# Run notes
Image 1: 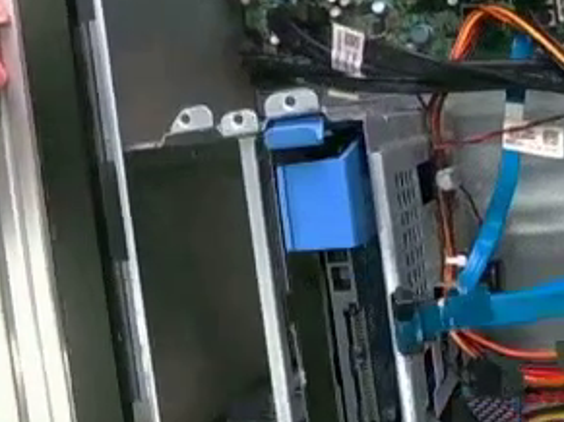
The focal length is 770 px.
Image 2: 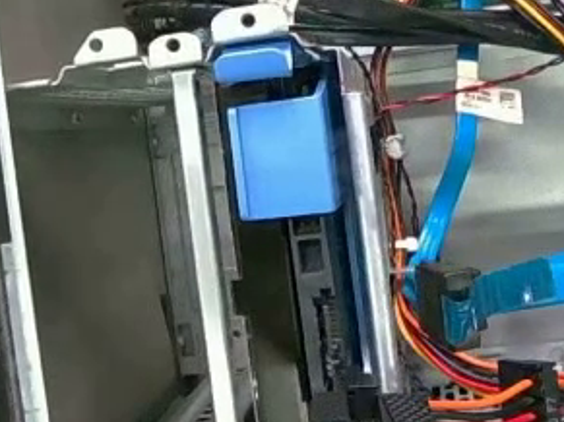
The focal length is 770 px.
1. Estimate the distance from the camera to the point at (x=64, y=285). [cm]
about 23.9 cm
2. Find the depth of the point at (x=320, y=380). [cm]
about 18.3 cm
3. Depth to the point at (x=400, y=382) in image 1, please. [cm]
about 24.2 cm
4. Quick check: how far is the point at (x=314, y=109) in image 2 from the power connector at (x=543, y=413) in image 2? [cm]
about 8.7 cm
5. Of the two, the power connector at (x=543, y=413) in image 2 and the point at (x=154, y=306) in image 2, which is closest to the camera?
the power connector at (x=543, y=413) in image 2
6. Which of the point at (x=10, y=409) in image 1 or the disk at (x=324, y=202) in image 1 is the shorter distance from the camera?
the disk at (x=324, y=202) in image 1
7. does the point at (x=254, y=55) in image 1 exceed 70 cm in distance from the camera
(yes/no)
no
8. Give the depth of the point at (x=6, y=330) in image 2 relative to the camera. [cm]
about 17.8 cm
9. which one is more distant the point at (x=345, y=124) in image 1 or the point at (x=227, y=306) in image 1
the point at (x=227, y=306) in image 1
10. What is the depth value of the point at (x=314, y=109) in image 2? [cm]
about 17.1 cm
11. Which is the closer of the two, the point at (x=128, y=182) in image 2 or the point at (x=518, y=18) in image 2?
the point at (x=518, y=18) in image 2
